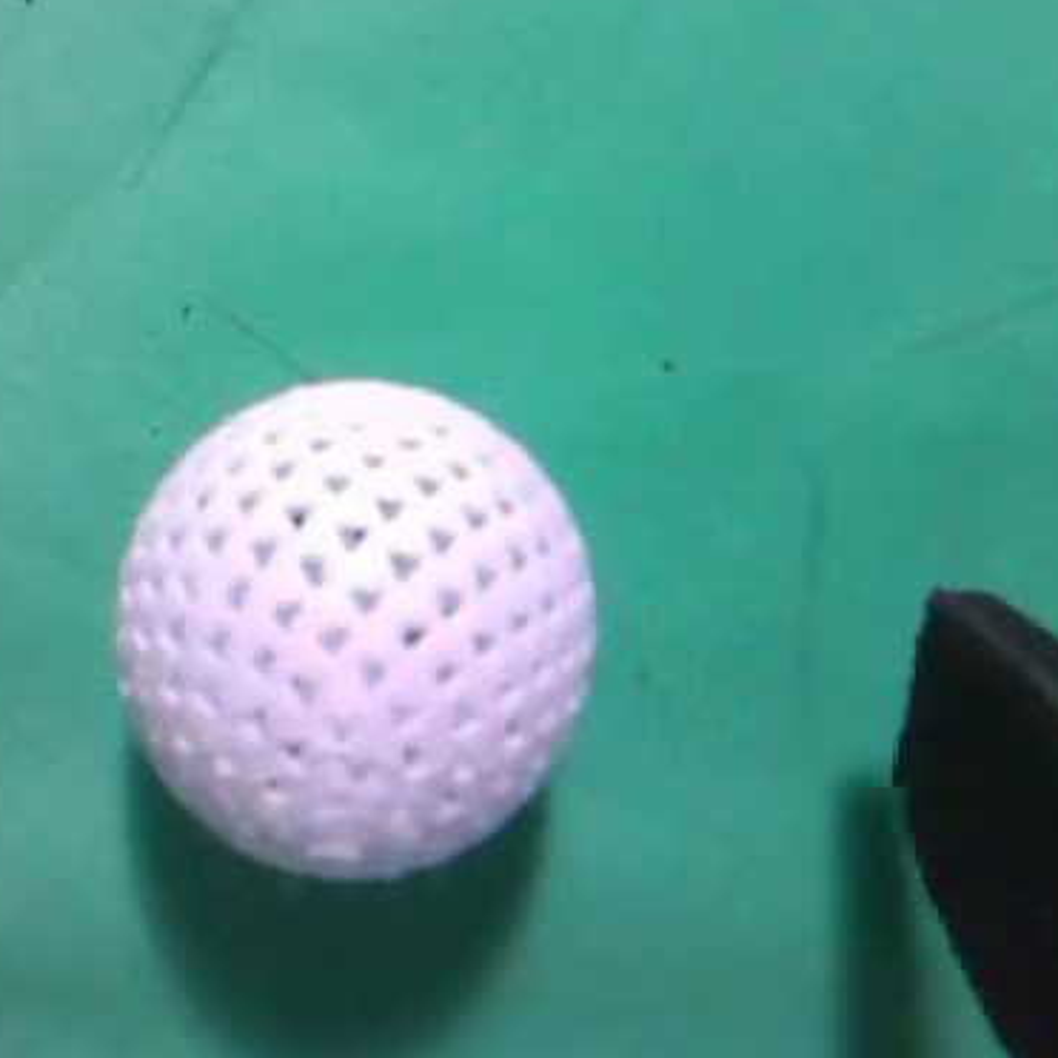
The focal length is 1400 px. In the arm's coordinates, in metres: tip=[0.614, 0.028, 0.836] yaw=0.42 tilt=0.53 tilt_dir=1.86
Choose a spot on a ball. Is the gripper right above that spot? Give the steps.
Ball: at (360, 623)
Spot straight below the gripper: (440, 699)
Offset right in the image ≈ -0.007 m
Offset up in the image ≈ 0.008 m
Image right, in the arm's axes = (cos(yaw), sin(yaw)) = (cos(0.42), sin(0.42)) = (0.913, 0.408)
Image up, in the arm's axes = (-sin(yaw), cos(yaw)) = (-0.408, 0.913)
Move = offset right · image right + offset up · image up = -0.007 · (0.913, 0.408) + 0.008 · (-0.408, 0.913) = (-0.010, 0.004) m
New position = tip + move = (0.614, 0.028) + (-0.010, 0.004) = (0.604, 0.032) m
Distance to move = √((-0.010)² + 0.004²) = 0.011 m
Lined up (within 0.02 m)? 0.011 < 0.02, so yes
